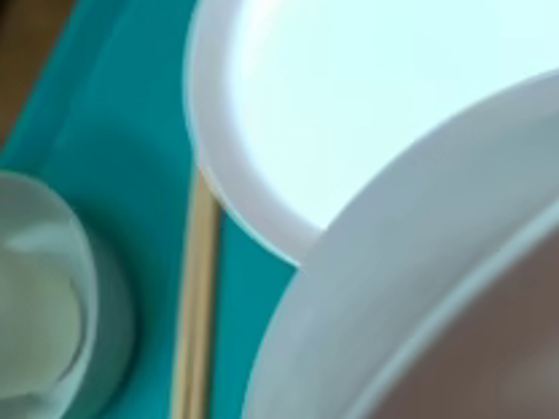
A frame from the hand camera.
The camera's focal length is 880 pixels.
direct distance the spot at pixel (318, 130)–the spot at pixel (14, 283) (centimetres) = 13.1
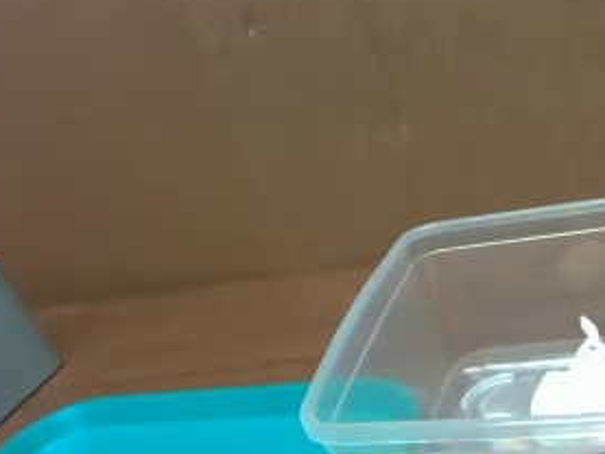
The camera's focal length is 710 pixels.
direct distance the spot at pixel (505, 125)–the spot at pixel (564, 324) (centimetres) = 22.6
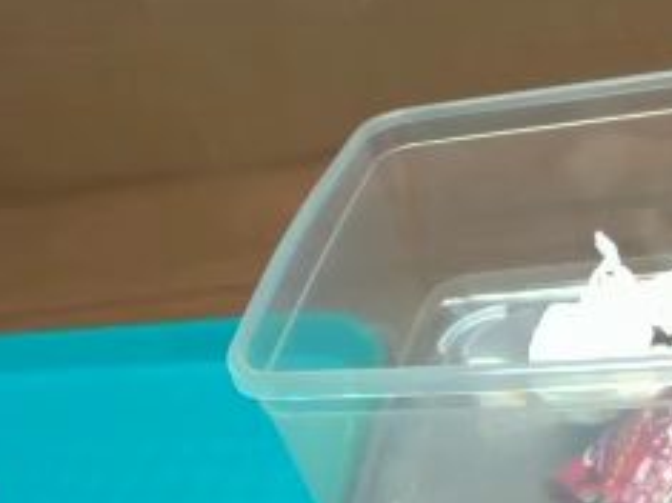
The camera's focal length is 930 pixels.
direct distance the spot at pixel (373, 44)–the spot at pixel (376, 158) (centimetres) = 23.7
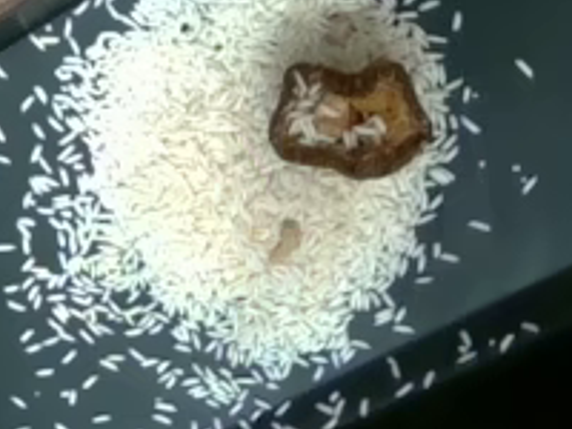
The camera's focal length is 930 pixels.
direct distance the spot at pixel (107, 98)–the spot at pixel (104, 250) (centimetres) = 5.1
